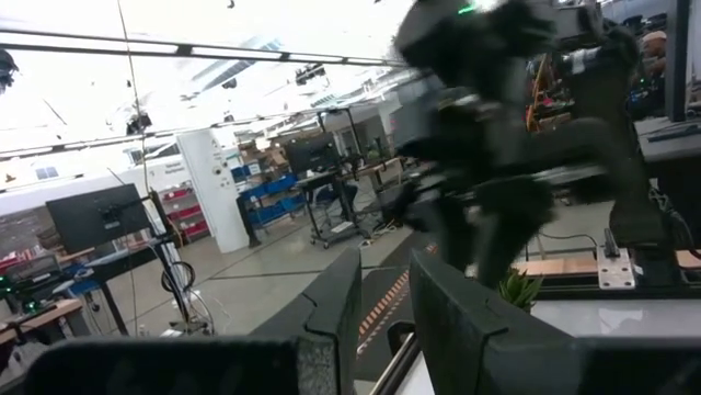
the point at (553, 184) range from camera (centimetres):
23
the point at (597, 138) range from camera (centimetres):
21
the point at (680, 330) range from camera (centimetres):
58
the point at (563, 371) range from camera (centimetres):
4
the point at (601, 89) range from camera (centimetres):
50
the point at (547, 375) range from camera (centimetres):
4
